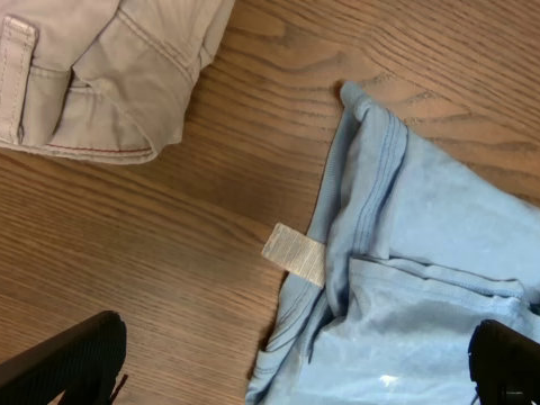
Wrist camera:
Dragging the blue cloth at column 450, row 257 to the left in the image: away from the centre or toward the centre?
toward the centre

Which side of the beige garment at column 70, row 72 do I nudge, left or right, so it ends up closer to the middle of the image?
left

